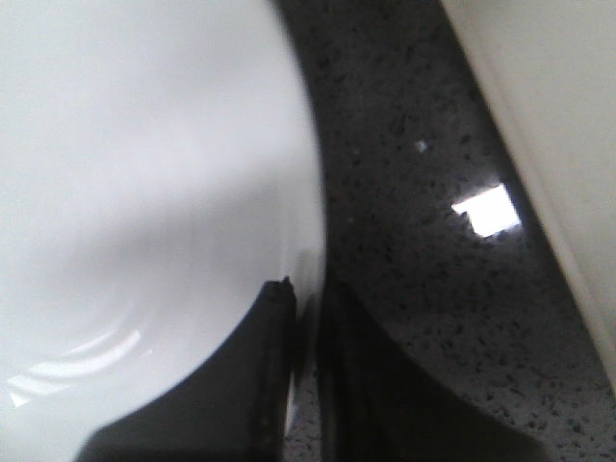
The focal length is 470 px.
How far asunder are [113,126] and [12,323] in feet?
0.236

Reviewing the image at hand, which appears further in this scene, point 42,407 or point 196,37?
point 42,407

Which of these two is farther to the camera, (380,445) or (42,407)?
(42,407)

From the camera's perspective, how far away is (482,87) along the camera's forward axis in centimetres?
11.2

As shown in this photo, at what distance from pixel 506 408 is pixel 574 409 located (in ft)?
0.052

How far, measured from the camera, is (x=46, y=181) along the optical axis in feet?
0.457

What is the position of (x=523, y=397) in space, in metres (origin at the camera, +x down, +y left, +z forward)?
(0.048, -0.054, 0.121)

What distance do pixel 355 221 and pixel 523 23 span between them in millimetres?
60

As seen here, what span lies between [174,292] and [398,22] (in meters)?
0.095

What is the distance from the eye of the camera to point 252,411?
2.56 inches

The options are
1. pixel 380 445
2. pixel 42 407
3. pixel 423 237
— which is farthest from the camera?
pixel 42 407

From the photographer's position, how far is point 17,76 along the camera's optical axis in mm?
135

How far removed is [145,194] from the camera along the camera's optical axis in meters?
0.135

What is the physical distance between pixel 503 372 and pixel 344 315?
5.1cm

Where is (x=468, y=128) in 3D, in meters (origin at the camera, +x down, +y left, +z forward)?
(-0.019, -0.038, 0.114)

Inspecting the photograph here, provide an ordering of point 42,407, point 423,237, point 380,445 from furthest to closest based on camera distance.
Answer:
point 42,407 → point 423,237 → point 380,445

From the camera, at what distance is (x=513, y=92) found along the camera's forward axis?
10.9 cm

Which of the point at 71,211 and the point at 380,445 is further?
the point at 71,211

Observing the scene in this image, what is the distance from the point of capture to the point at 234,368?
0.256 ft

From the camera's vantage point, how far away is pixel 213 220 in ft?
0.433

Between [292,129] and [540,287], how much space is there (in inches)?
2.89

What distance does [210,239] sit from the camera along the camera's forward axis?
0.437ft

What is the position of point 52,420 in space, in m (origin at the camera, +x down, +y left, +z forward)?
(0.068, 0.083, 0.154)
